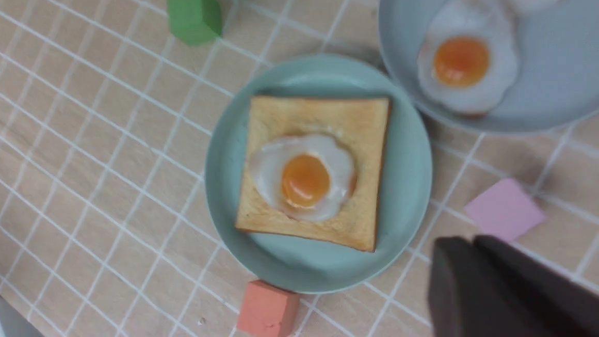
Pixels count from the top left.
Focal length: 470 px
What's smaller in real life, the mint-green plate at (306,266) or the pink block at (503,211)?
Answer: pink block
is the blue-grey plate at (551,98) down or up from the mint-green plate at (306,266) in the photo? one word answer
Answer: up
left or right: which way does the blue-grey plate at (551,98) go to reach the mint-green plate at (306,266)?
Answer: left
